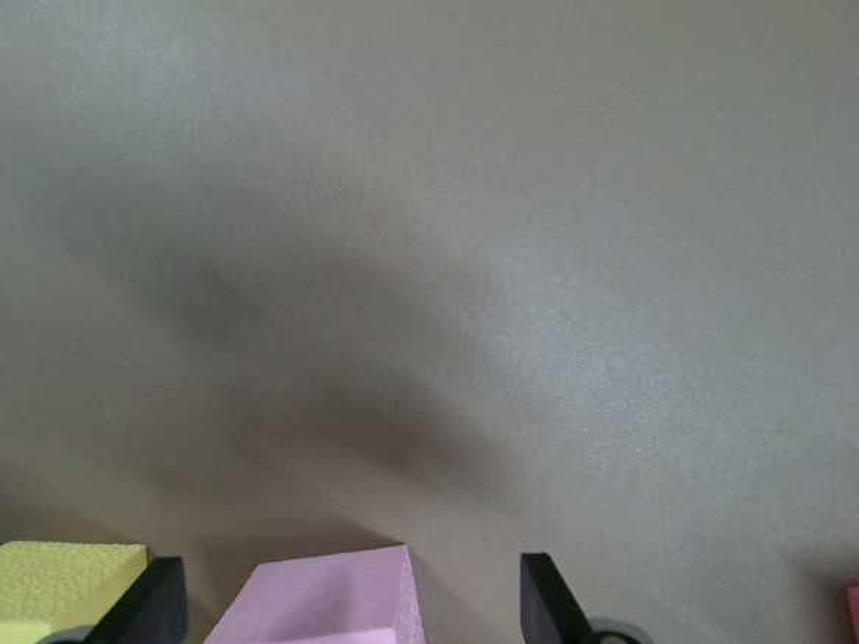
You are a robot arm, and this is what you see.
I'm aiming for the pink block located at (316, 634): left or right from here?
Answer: left
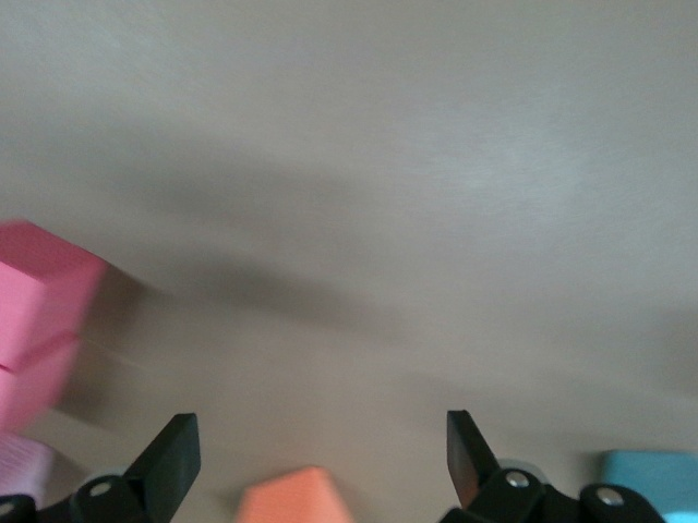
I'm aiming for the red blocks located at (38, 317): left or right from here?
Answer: left
